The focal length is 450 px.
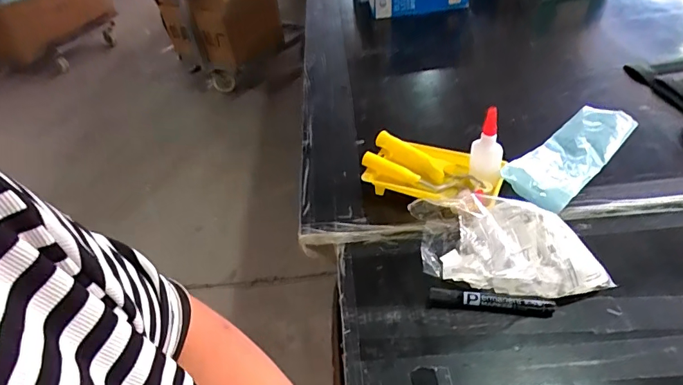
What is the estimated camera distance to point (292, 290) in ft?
5.005

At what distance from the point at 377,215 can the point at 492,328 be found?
0.841 ft

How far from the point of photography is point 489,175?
2.194ft

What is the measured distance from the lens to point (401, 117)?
93.8 cm

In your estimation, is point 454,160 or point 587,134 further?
point 587,134

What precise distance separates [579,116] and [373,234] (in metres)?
0.447

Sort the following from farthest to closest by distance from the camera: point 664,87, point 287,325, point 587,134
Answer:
point 287,325, point 664,87, point 587,134

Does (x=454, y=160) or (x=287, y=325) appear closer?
(x=454, y=160)

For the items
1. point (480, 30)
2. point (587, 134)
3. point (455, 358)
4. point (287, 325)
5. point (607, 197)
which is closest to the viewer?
point (455, 358)

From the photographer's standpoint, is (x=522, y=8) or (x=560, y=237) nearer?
(x=560, y=237)

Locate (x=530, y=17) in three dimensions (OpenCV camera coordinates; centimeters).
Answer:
(51.1, -47.1, 121.6)

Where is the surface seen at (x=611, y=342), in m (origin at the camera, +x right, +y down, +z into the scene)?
(0.297, 0.166, 0.496)

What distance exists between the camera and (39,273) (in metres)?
0.199

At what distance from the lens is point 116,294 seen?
237 millimetres

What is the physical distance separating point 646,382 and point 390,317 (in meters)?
0.269

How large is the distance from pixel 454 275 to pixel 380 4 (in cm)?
77.7

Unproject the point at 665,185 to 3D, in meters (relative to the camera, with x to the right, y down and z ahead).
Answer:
(0.473, -0.011, 0.657)

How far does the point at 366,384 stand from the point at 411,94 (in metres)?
0.623

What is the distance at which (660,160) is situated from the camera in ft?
2.297

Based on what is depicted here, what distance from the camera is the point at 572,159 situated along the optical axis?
708 mm

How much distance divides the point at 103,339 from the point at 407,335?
14.69 inches

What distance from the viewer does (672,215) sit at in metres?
0.617

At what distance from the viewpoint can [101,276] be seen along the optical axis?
23.4 cm
